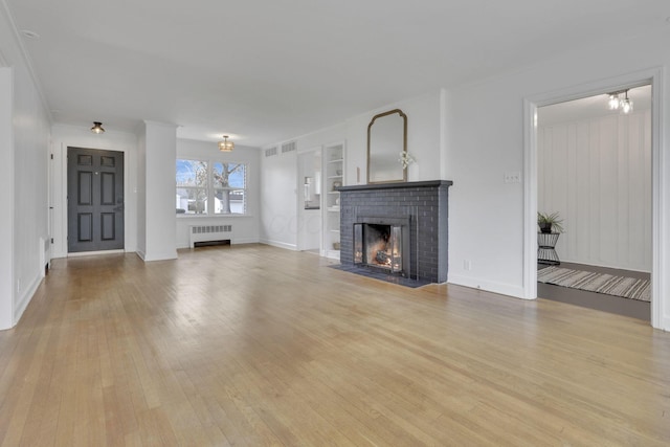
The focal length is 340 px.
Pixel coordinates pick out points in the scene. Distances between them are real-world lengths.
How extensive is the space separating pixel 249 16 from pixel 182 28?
655mm

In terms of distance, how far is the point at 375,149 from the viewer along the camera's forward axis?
5508mm

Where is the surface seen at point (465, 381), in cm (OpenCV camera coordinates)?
(75, 91, 199)

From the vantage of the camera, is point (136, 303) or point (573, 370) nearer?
point (573, 370)

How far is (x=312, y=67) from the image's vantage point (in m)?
3.81

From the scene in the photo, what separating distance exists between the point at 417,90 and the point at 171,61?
117 inches

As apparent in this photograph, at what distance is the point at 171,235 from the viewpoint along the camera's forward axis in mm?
6594

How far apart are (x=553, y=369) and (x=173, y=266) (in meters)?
5.43

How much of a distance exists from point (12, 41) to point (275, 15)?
7.51 feet

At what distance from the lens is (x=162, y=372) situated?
2.09 metres

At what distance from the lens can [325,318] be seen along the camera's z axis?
3.11 meters

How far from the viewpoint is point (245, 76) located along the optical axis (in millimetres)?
4086

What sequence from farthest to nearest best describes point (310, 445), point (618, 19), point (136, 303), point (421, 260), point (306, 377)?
1. point (421, 260)
2. point (136, 303)
3. point (618, 19)
4. point (306, 377)
5. point (310, 445)

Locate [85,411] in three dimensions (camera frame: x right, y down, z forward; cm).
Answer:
(-122, 92, 168)

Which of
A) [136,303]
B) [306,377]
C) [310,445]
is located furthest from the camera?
[136,303]

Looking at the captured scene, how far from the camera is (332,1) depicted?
2.58 m

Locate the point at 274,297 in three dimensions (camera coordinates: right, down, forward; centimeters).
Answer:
(-67, 82, 382)

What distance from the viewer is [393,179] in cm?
518

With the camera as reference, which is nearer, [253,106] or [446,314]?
[446,314]

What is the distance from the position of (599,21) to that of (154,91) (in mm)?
4921

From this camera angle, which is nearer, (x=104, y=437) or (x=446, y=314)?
(x=104, y=437)

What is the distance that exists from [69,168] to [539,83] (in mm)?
7886

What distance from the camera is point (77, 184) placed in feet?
22.0
